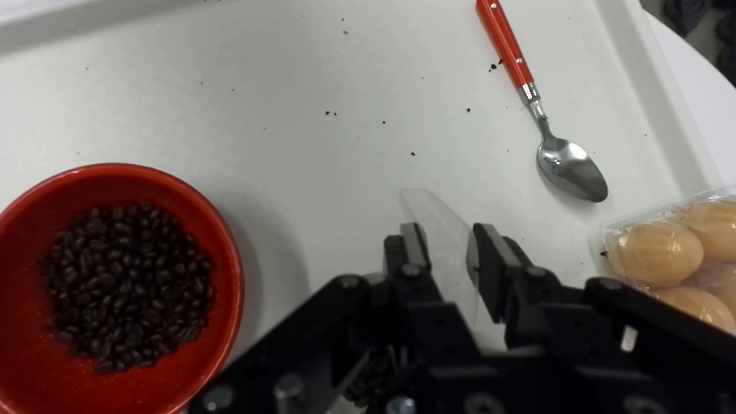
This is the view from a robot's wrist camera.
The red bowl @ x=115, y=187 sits 277 mm from the camera.
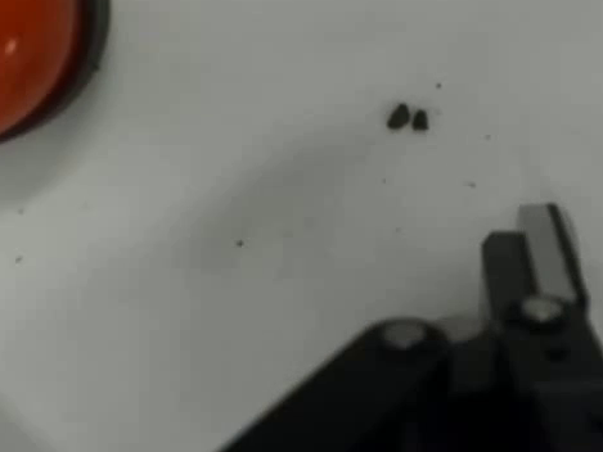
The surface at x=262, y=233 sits 250 mm from the camera.
